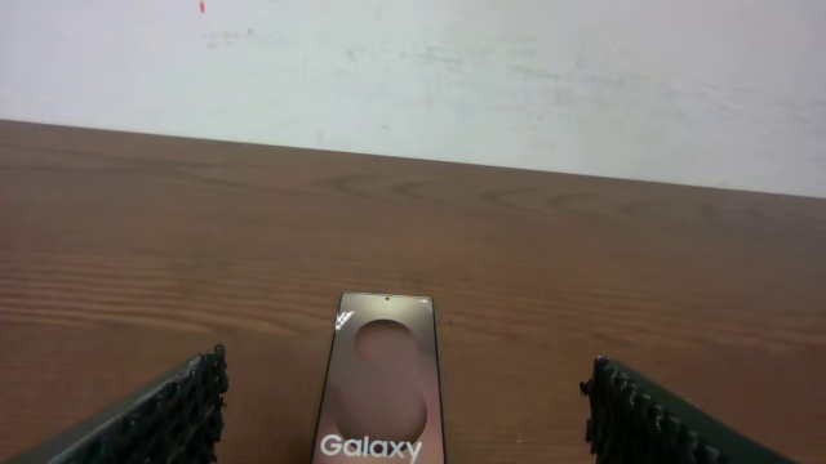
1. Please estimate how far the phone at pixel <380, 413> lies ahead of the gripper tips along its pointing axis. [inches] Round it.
approx. 4 inches
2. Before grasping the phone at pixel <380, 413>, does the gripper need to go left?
yes
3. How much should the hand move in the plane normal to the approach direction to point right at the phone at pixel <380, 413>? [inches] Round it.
left: 1 inch; down: 6 inches
